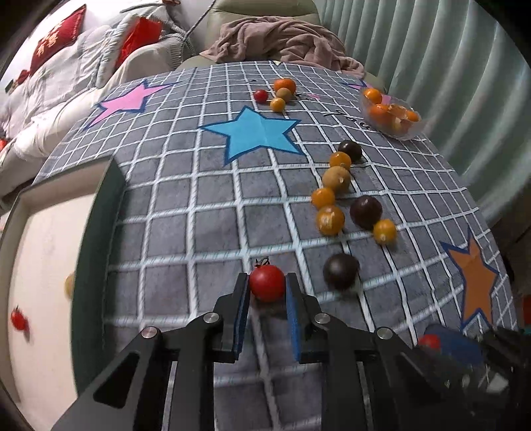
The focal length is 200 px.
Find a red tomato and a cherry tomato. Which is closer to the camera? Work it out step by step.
Red tomato: at (266, 278), depth ~ 11.0 cm
Cherry tomato: at (261, 96), depth ~ 26.4 cm
Compare the depths: 11.0 < 26.4
Closer: red tomato
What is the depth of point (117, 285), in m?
0.117
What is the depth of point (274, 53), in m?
0.660
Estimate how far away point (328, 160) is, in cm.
20.7
